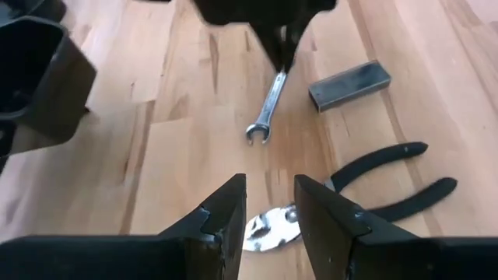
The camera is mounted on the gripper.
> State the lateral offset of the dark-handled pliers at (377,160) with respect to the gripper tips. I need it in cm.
Should be 8.4 cm to the right.
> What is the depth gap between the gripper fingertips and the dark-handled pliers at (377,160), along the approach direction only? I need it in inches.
3.0 in from the fingertips.
